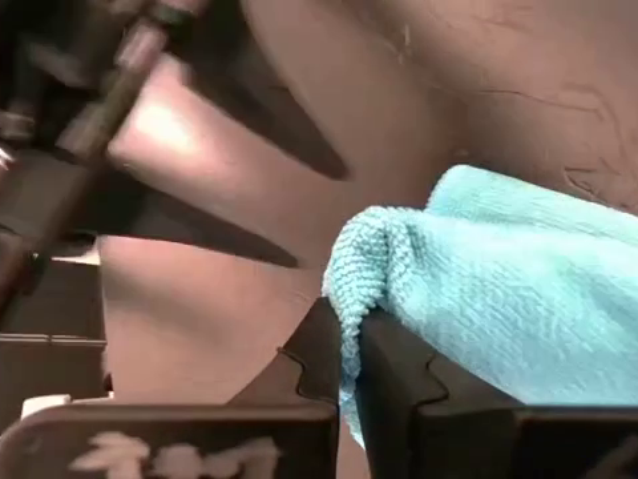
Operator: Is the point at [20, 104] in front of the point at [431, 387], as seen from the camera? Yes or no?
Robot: No
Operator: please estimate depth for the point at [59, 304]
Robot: 237.2 centimetres
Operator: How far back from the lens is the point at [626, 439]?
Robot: 3.6 centimetres
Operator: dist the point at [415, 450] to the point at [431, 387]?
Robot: 0.9 centimetres
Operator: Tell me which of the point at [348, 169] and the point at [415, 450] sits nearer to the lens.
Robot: The point at [415, 450]
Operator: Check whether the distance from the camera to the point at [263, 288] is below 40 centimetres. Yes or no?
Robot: Yes
